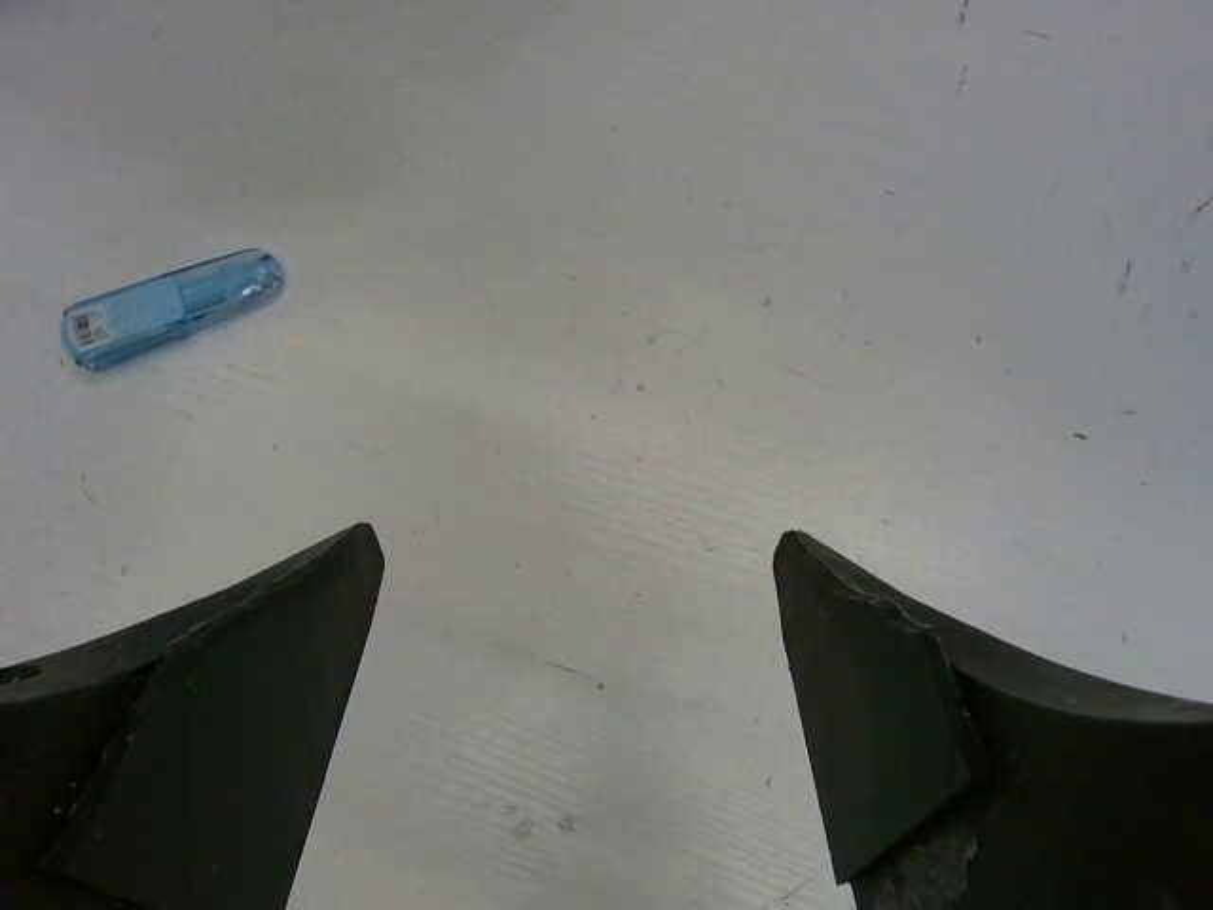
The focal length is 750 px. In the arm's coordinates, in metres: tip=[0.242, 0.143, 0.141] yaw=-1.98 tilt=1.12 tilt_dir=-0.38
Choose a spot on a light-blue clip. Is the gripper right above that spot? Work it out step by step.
Light-blue clip: pixel (171, 308)
Spot straight below the gripper: (606, 589)
Offset right in the image ~ -0.168 m
Offset up in the image ~ 0.104 m
Image right, in the arm's axes = (cos(yaw), sin(yaw)) = (cos(-1.98), sin(-1.98)) = (-0.398, -0.917)
Image up, in the arm's axes = (-sin(yaw), cos(yaw)) = (0.917, -0.398)
Move = offset right * image right + offset up * image up = -0.168 * (-0.398, -0.917) + 0.104 * (0.917, -0.398) = (0.162, 0.113) m
New position = tip + move = (0.242, 0.143) + (0.162, 0.113) = (0.404, 0.256) m
Distance to move = sqrt(0.162**2 + 0.113**2) = 0.198 m
Lined up (within 0.02 m)? 0.198 >= 0.02, so no
